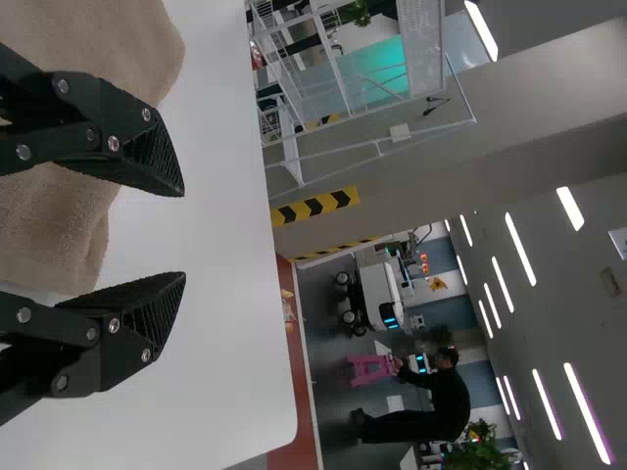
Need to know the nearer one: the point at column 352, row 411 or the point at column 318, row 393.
the point at column 318, row 393
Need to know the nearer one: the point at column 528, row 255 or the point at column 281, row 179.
the point at column 281, row 179
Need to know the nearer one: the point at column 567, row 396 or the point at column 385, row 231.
the point at column 385, row 231
